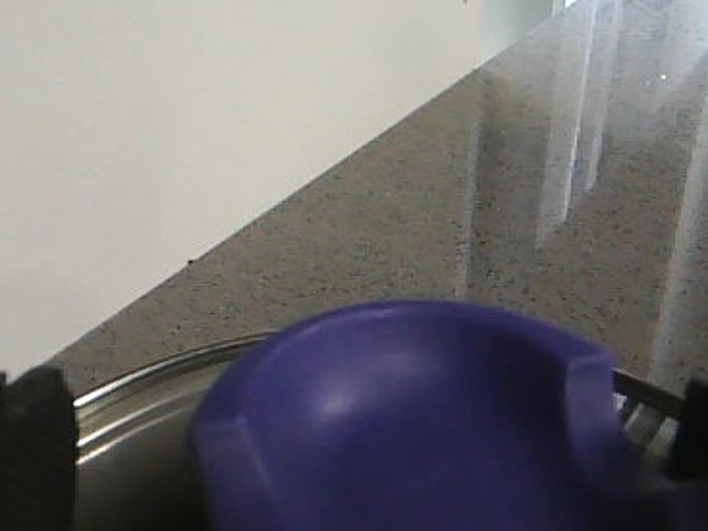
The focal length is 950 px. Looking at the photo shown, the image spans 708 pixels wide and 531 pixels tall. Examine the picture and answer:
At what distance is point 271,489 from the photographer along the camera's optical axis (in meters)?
0.108

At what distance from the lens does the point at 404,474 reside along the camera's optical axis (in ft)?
0.382

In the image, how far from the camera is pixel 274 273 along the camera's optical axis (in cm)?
48.7

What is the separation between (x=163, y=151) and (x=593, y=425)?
0.356 m

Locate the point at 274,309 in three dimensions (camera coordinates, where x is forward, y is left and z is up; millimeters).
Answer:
(460, 38, -21)

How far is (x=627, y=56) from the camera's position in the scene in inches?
30.19

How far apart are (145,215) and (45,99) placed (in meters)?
0.091

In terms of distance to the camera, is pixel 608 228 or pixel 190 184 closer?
pixel 190 184

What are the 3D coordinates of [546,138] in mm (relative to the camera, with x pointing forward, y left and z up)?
(633, -130, 86)

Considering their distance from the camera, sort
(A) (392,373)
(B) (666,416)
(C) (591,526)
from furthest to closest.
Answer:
1. (B) (666,416)
2. (A) (392,373)
3. (C) (591,526)

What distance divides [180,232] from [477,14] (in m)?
0.343

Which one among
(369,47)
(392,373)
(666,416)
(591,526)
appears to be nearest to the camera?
(591,526)

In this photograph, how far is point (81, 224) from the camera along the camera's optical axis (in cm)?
41.5

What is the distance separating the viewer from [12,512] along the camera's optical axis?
9.1 centimetres

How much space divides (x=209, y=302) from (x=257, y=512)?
0.365 metres

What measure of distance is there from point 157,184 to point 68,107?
0.074m

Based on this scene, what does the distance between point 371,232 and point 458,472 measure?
0.410m

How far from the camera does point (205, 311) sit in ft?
1.502

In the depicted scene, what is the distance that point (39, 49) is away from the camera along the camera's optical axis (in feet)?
1.187

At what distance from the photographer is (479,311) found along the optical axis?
0.131m

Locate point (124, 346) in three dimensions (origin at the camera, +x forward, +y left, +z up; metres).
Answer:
(0.433, 0.102, -0.035)

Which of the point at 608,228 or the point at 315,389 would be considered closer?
the point at 315,389

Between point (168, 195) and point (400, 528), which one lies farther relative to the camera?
point (168, 195)
